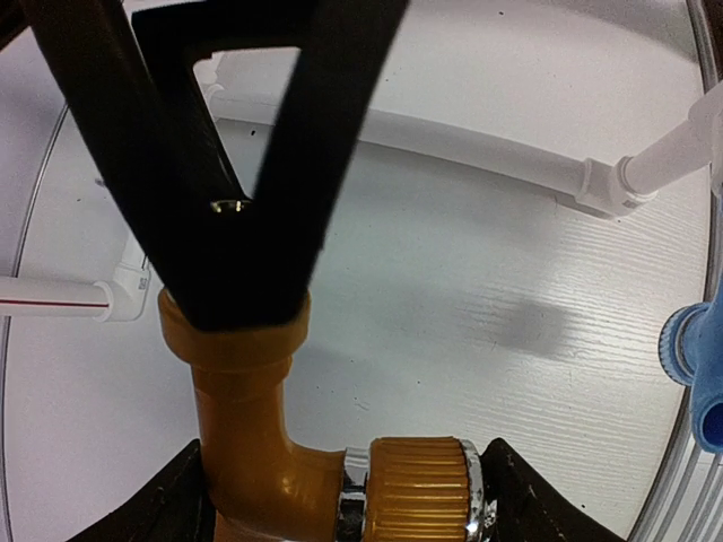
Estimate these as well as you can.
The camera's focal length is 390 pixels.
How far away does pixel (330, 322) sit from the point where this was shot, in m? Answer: 0.276 meters.
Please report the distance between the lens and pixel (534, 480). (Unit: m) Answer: 0.069 meters.
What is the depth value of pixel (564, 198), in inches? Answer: 9.9 inches.
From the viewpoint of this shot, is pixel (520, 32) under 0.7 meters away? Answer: Yes.
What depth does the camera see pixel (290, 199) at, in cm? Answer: 6.2 centimeters.
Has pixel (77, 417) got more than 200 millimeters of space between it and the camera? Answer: Yes.
